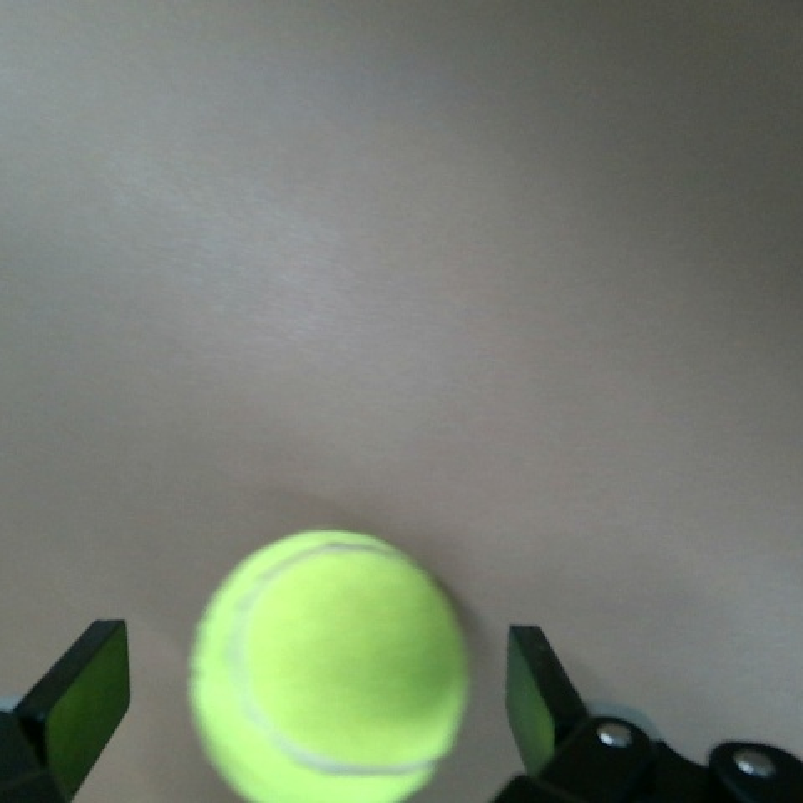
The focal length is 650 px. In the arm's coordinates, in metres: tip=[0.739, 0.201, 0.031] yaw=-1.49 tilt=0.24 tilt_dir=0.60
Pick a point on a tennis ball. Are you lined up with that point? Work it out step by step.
Tennis ball: pixel (330, 678)
Going straight down, the gripper lands at: (337, 618)
Gap right in the image ≈ -0.001 m
Gap up in the image ≈ -0.016 m
Image right, in the arm's axes = (cos(yaw), sin(yaw)) = (cos(-1.49), sin(-1.49)) = (0.081, -0.997)
Image up, in the arm's axes = (-sin(yaw), cos(yaw)) = (0.997, 0.081)
Move = gap right × image right + gap up × image up = -0.001 × (0.081, -0.997) + (-0.016) × (0.997, 0.081) = (-0.016, 0.000) m
New position = tip + move = (0.739, 0.201) + (-0.016, 0.000) = (0.723, 0.201) m
Distance to move = √((-0.016)² + 0.000²) = 0.016 m
Lined up (within 0.02 m)? 0.016 < 0.02, so yes
